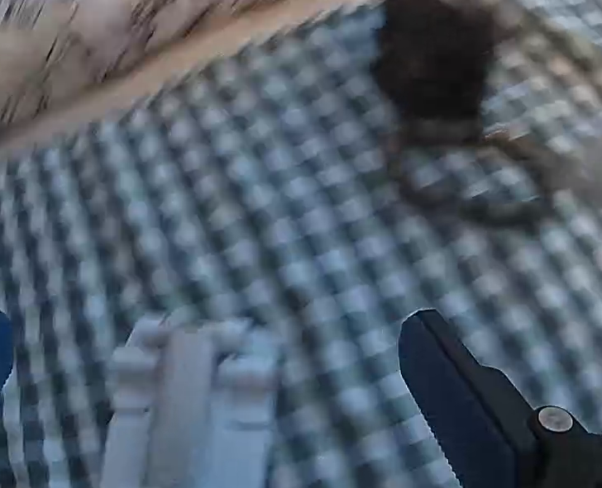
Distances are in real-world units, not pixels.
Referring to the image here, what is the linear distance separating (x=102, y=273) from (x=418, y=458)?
160mm

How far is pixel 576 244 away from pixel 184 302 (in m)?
0.178

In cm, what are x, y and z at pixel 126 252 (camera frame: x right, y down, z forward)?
(-8.1, 0.5, 22.9)

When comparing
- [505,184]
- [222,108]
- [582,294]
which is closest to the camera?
[582,294]

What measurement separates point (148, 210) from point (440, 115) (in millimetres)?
150

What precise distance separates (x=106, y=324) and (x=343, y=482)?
122mm

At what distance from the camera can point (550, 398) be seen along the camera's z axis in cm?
18.3

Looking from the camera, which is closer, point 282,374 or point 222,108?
point 282,374

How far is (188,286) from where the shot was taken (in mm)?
219

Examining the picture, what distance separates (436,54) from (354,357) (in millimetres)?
138

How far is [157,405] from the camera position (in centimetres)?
19.6

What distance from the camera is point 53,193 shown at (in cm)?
24.8

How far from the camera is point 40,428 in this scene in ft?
0.639

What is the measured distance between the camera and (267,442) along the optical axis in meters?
0.188

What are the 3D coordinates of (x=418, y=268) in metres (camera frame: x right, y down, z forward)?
(0.050, 0.011, 0.214)

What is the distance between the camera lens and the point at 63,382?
204mm

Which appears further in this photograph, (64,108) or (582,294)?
(64,108)

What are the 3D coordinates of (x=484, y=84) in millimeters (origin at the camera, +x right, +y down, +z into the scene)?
(89, -71, 222)

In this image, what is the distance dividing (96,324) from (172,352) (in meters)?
0.040

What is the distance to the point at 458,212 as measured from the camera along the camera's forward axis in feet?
0.733

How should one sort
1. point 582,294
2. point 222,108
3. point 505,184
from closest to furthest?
point 582,294, point 505,184, point 222,108

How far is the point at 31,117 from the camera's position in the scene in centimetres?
27.3
